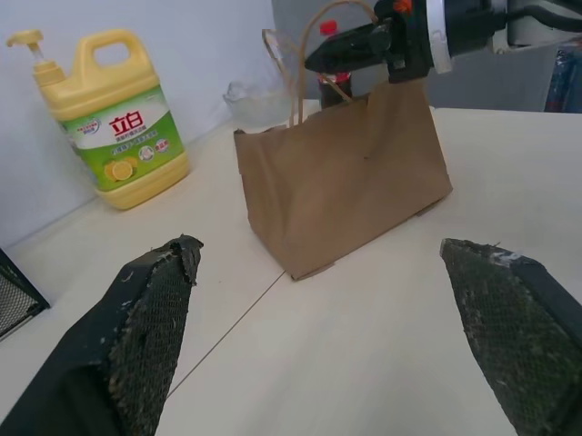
- Give me the range from the camera to point (230, 361). No need to be exact. Answer in a sentence.
- It's roughly 30 centimeters from the lens.
- how far away is point (187, 180) from the camera in this shot
No need to be exact. Tell me briefly.
- Maybe 61 centimeters.
- Which one's further back, point (361, 397) or point (237, 116)? Tell me briefly.
- Probably point (237, 116).
- Give me the depth of point (113, 167). No need to be exact. Tell me briefly.
- 52 centimeters, roughly.
- How far from the camera would you say point (130, 267) is? No need to be exact. Tell me briefly.
- 8 centimeters from the camera.
- Give the depth of point (512, 371) relative to the camera. No need to be exact. Tell me briefly.
- About 7 centimeters from the camera.
